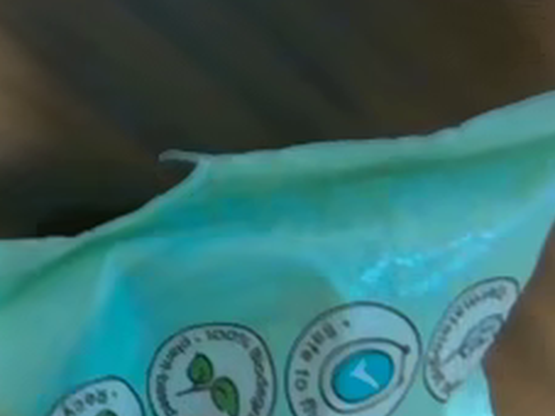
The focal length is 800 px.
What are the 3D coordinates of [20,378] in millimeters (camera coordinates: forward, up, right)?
(81, -18, -28)

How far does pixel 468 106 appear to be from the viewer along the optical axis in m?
0.125

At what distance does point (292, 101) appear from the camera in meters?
0.111

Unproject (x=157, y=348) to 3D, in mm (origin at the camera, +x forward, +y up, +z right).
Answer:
(84, -15, -13)

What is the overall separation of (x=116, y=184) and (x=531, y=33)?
0.067 meters

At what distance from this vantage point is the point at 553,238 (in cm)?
13.7

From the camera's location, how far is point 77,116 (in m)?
0.097

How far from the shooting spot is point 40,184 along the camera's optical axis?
0.096 metres

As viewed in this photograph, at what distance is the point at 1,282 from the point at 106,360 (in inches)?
0.59

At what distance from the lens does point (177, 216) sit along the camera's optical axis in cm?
8.9

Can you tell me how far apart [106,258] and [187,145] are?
0.079 feet

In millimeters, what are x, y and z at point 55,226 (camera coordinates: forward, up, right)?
(97, -2, -28)

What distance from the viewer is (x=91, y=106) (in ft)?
0.321

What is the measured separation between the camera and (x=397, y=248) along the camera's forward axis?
9.6cm

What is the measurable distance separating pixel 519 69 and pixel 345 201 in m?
0.047

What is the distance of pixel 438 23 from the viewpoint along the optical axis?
12.1cm
